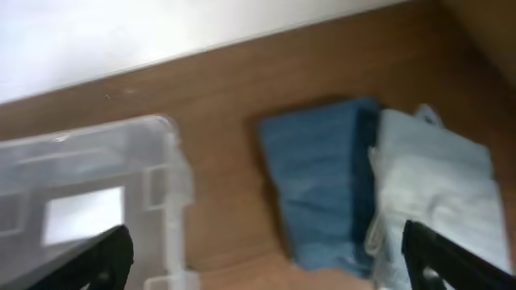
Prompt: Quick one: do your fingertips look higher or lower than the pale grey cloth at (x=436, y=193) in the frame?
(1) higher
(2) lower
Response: (2)

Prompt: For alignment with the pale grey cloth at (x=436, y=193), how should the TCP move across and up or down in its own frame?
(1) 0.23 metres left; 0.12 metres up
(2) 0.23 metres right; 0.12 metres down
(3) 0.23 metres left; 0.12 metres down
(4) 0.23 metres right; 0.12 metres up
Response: (2)

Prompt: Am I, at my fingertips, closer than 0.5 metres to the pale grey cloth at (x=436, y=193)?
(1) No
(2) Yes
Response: (2)

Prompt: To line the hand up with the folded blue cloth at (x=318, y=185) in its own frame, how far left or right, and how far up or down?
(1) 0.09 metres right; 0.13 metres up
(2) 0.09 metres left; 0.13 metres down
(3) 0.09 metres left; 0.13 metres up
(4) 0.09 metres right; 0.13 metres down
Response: (4)

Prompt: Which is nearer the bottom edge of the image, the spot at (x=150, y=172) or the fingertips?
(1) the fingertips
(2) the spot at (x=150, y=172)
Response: (1)

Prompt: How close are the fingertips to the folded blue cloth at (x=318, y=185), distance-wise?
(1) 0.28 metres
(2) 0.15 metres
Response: (1)

